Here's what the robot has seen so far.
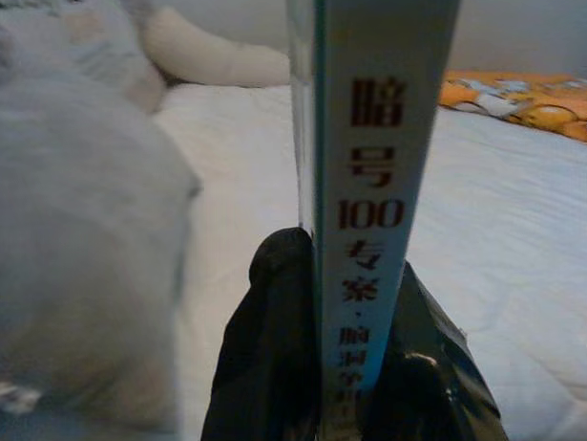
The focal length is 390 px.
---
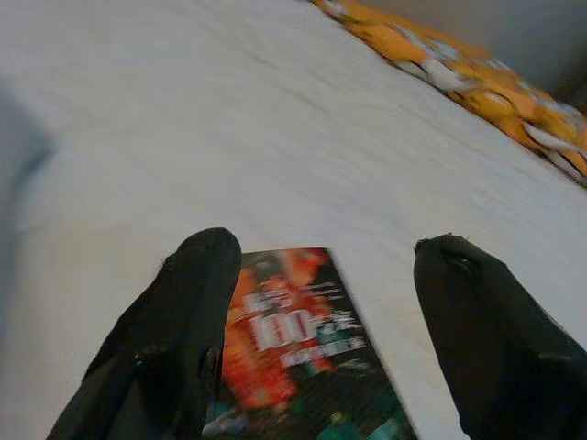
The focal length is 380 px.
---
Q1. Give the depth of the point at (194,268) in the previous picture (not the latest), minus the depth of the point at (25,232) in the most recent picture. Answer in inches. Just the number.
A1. 7.5

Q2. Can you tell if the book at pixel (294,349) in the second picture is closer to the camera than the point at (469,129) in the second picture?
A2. yes

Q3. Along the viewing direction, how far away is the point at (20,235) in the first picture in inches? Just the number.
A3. 9.2

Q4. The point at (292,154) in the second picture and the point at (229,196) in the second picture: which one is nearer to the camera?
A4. point at (229,196) in the second picture

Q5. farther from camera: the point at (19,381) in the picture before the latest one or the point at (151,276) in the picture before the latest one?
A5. point at (151,276) in the picture before the latest one

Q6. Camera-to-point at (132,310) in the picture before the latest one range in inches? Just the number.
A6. 10.2

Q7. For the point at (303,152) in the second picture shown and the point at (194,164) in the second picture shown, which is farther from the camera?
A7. point at (303,152) in the second picture shown

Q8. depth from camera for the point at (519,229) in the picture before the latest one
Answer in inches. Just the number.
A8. 21.9

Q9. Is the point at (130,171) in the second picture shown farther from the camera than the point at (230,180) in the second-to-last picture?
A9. no

